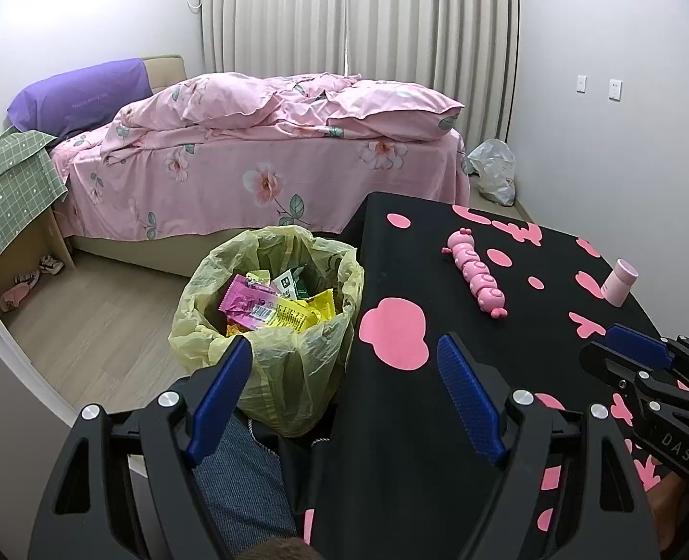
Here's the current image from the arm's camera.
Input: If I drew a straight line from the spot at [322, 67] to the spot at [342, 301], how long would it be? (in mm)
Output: 2392 millimeters.
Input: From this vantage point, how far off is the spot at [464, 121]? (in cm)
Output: 200.4 centimeters.
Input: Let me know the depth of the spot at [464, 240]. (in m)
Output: 0.366 meters.
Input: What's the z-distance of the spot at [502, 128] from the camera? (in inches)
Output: 76.1 inches.
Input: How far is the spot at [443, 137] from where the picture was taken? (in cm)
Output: 63.2 centimeters.
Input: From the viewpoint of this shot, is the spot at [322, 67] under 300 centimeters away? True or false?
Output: True.
